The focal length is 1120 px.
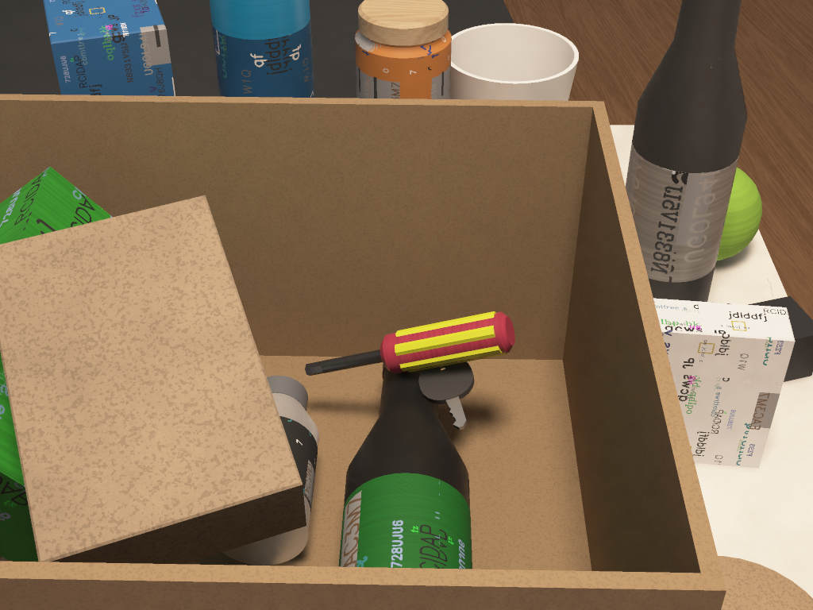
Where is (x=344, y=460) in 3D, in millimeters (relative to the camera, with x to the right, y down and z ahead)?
(-33, 83, 598)

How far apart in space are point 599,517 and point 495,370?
0.495ft

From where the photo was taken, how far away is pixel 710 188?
2.044ft

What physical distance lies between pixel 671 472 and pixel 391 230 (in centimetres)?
27.0

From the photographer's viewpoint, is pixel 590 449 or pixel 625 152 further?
pixel 625 152

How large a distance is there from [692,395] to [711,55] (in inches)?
6.99

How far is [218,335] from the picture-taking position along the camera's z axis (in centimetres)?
42.2

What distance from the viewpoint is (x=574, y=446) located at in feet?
1.991

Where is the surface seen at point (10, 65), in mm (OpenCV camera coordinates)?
(-342, -207, 971)

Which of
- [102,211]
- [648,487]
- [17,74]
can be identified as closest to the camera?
[648,487]

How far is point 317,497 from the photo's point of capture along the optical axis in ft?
1.896

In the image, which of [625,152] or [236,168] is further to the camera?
[625,152]

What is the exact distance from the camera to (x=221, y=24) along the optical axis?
28.69 inches

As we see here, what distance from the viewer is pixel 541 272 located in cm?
62.3

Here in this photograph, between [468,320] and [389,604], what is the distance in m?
0.243

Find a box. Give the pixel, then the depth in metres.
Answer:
(726, 374), 0.561 metres

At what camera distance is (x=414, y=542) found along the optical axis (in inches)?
18.84

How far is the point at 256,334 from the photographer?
25.79 inches
